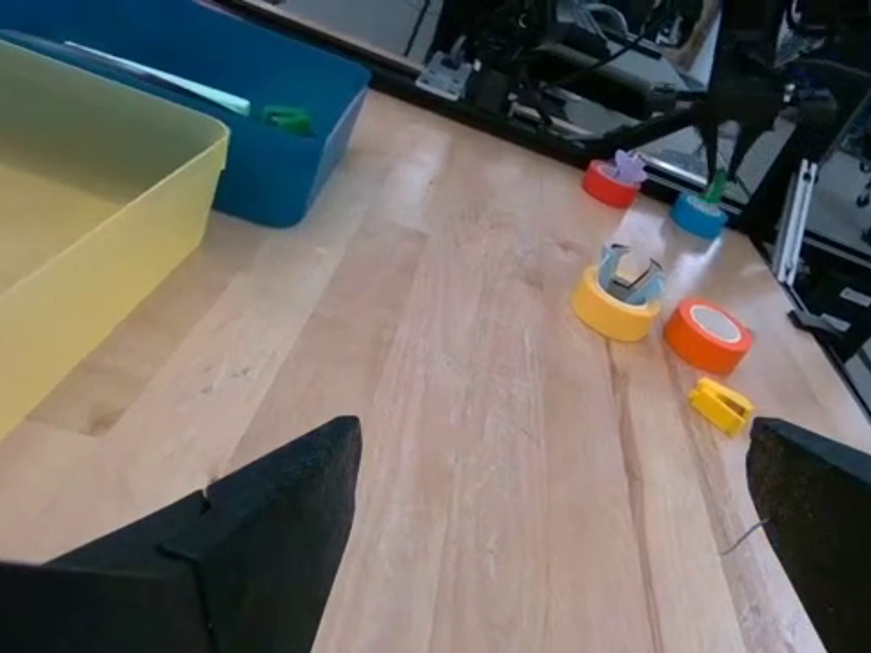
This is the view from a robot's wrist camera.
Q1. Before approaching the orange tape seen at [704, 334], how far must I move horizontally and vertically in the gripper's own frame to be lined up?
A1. The sideways and vertical offset from the gripper's axis to the orange tape seen at [704, 334] is 14.1 centimetres right and 9.1 centimetres down.

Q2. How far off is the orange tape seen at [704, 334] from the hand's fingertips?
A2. Looks like 34.7 centimetres.

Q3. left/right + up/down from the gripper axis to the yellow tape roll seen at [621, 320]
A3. It's 7.8 centimetres right and 7.7 centimetres down in the gripper's frame.

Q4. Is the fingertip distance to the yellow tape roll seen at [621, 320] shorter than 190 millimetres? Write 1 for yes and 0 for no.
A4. 0

